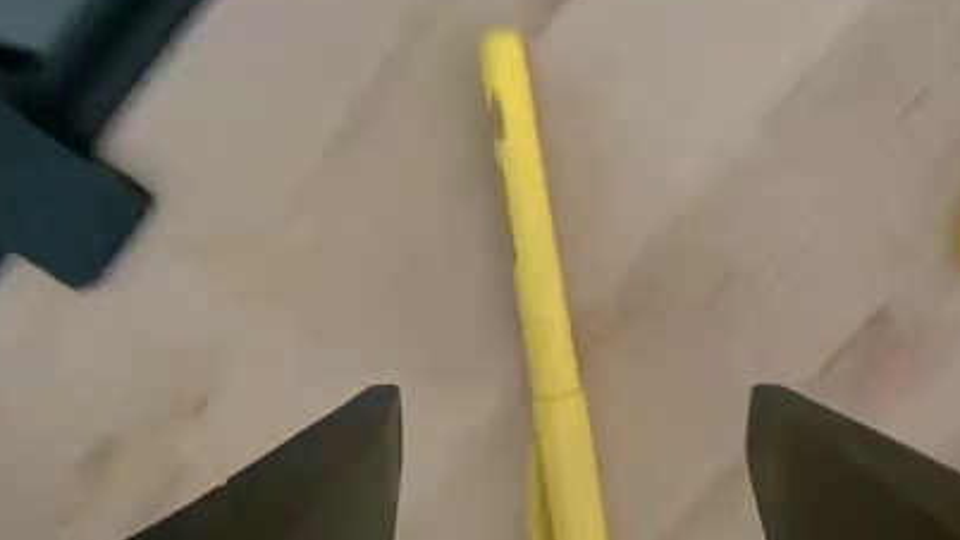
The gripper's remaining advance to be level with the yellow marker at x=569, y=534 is 0.04 m.
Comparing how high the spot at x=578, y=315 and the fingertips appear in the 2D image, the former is higher.
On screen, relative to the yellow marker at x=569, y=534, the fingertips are higher.
